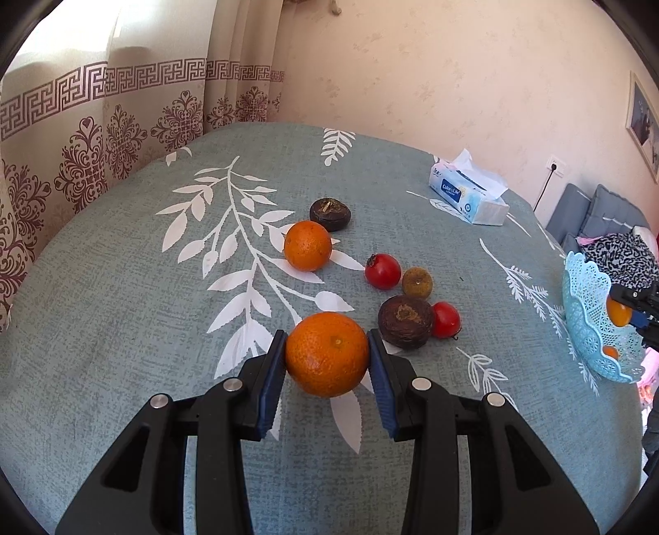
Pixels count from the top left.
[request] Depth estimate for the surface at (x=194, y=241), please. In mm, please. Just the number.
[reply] 198
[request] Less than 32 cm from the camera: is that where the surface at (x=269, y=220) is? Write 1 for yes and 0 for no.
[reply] 1
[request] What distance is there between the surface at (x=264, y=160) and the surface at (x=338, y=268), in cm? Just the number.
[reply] 24.2
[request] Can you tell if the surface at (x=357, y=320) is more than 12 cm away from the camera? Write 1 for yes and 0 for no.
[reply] 1
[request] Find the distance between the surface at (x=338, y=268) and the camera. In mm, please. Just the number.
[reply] 211
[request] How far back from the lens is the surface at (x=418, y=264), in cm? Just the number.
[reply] 23.5
